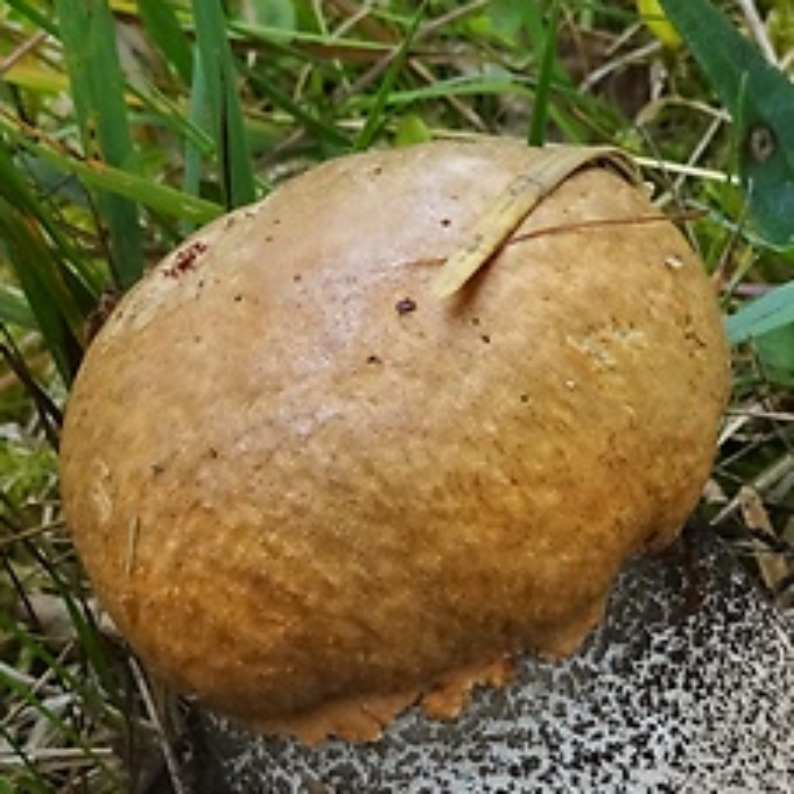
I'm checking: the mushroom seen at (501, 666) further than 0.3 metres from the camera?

Nope

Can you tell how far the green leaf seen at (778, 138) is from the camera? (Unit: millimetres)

231

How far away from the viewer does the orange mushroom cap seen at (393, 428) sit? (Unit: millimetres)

187

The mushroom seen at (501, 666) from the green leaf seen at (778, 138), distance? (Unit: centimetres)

6.0

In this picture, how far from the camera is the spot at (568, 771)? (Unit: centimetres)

20.5

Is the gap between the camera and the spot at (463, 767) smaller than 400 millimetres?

Yep

